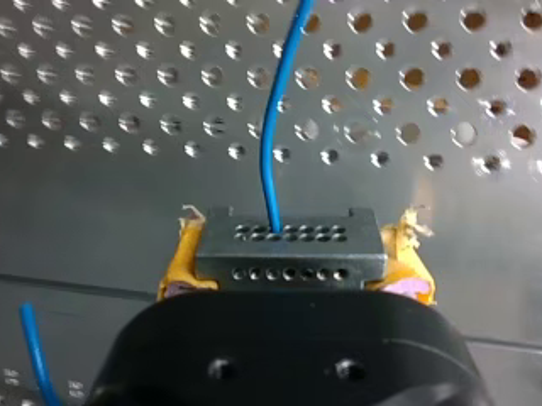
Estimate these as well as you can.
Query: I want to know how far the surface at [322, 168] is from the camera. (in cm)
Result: 21 cm
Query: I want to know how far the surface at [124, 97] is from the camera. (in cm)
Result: 23 cm
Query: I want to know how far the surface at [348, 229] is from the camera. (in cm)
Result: 12 cm
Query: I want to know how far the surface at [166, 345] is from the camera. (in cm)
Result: 8 cm
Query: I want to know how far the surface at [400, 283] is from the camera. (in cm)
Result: 12 cm
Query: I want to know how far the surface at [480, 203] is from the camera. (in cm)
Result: 19 cm
